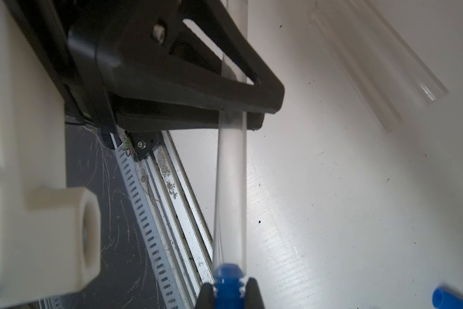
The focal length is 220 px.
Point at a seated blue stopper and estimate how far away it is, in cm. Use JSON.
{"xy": [229, 298], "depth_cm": 8.4}
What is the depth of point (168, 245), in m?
0.353
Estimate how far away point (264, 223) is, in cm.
27.7
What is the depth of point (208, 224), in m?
0.317
